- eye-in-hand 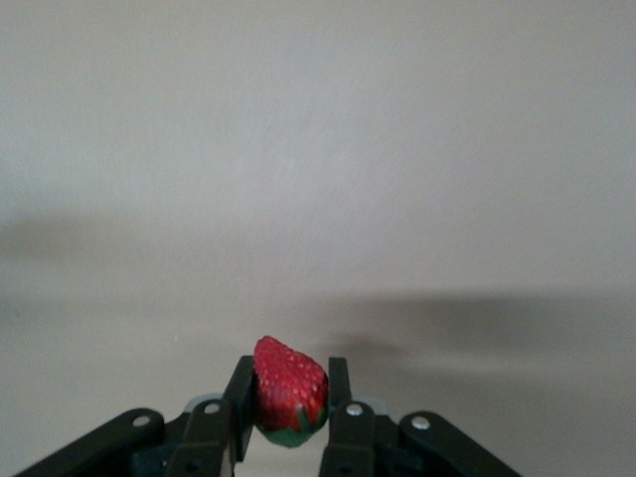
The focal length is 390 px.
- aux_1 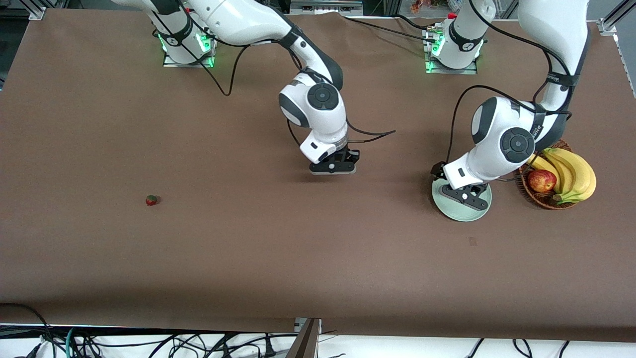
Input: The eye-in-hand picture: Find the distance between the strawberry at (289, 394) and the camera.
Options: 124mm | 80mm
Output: 124mm
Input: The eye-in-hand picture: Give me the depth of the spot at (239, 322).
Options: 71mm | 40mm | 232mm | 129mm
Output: 232mm
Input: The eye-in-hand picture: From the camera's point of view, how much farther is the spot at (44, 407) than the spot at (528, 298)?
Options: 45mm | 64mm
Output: 45mm
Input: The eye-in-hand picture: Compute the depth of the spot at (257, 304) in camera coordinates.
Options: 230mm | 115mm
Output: 230mm
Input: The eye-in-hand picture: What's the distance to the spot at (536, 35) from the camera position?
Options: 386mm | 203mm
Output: 203mm
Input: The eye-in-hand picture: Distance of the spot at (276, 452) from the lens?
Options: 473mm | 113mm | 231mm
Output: 231mm
